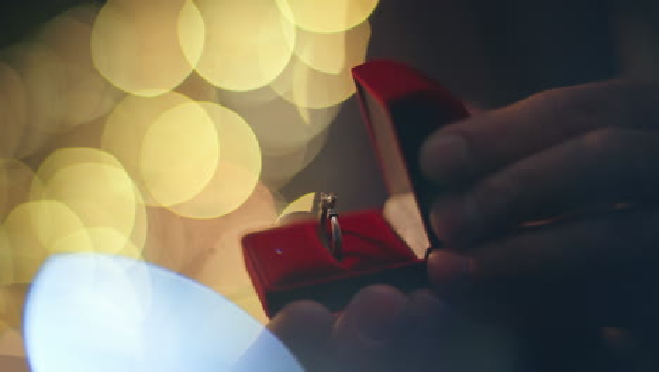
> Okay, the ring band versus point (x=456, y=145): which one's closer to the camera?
Point (x=456, y=145)
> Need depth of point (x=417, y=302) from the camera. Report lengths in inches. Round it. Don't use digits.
Five inches
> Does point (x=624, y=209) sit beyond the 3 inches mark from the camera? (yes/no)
Yes
